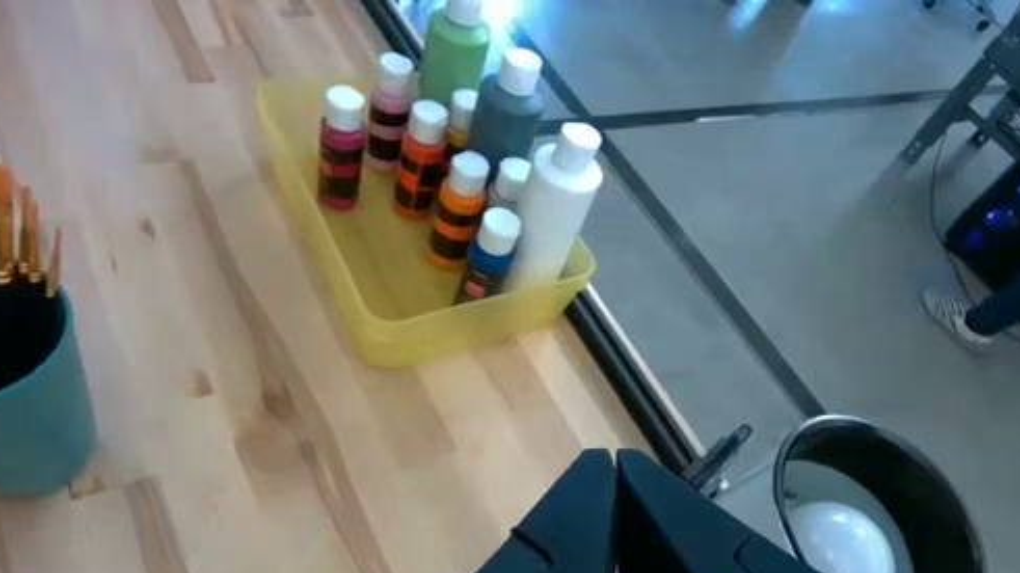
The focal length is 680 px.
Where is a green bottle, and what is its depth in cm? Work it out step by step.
Pixel: (449, 44)
Opposite edges: (424, 44), (485, 56)
Span in pixels = sqrt((485 - 424)^2 + (56 - 44)^2) = 62 px
Physical span ≈ 4.8 cm
Distance from the camera = focal length * physical span / span in pixels = 680 * 4.8 / 62 = 52.6 cm
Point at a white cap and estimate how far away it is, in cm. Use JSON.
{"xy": [518, 73], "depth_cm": 47.2}
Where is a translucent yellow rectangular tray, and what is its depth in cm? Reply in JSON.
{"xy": [393, 291], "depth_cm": 53.0}
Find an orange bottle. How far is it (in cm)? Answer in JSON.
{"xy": [422, 169], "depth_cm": 53.7}
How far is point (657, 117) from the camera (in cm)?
241.3
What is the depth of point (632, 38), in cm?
269.1
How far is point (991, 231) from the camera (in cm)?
236.4
